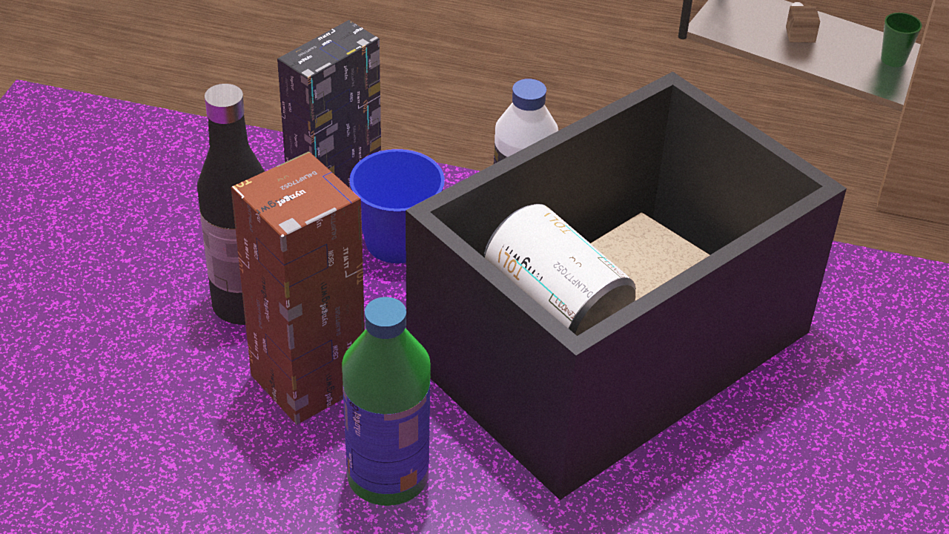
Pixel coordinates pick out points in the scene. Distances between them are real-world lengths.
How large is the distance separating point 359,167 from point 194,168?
0.201 m

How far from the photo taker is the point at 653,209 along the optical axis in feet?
4.738

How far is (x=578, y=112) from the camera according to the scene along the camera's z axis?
280.3 centimetres

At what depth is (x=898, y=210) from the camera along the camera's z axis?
2.613 metres

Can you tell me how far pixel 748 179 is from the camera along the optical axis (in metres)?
1.319

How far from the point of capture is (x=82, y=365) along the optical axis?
131.3 cm

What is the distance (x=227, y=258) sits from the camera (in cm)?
129.8

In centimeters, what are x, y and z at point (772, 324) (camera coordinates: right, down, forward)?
(25.3, 4.9, 130.4)

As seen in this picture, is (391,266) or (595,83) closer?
(391,266)

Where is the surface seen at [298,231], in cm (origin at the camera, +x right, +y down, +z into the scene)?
(-13.0, -2.6, 113.2)

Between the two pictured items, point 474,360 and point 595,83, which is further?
point 595,83

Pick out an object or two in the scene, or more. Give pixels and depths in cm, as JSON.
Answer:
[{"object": "can", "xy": [558, 268], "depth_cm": 119.9}]

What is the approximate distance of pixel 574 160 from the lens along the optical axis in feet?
4.295

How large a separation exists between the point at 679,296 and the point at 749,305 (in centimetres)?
11.6

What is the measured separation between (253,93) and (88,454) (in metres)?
1.645

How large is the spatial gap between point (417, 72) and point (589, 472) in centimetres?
174.1

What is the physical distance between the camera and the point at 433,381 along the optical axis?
4.302ft

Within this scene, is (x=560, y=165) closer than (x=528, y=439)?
No
